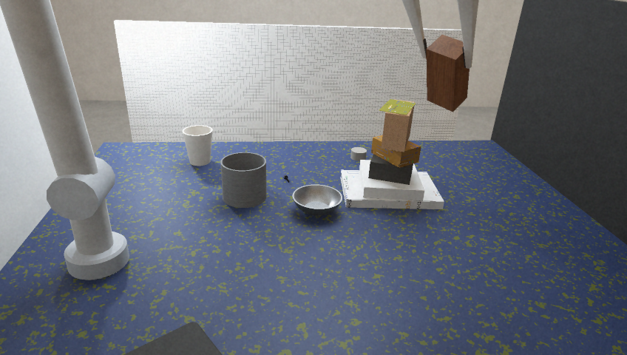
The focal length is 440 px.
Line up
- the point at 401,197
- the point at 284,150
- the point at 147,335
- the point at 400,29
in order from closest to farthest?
the point at 147,335
the point at 401,197
the point at 284,150
the point at 400,29

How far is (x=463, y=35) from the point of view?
537mm

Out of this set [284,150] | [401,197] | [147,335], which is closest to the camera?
[147,335]

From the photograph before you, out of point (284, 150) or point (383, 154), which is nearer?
point (383, 154)

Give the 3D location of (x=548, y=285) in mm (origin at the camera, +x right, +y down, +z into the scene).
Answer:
(372, 170, 693)

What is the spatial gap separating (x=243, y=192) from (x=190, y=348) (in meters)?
0.360

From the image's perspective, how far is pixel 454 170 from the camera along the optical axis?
1.063 meters

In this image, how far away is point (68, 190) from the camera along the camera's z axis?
1.948 feet

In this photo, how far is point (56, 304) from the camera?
611mm

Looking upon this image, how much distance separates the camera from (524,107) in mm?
1106

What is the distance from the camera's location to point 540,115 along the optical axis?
3.422 feet

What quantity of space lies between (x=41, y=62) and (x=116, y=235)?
0.291 meters

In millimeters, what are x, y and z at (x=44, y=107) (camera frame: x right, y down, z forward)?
(-339, -88, 552)

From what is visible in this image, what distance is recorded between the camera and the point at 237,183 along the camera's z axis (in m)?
0.840

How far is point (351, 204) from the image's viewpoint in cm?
88.0

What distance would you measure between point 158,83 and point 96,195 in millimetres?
836

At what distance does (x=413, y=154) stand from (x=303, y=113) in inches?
25.33

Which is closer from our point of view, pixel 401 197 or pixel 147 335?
pixel 147 335

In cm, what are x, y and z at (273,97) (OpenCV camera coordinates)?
(-13.0, -25.9, 141.5)

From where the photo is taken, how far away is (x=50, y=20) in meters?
0.526

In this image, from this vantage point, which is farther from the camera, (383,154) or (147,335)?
(383,154)

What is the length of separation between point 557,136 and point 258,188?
26.74 inches

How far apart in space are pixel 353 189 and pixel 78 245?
1.674 ft
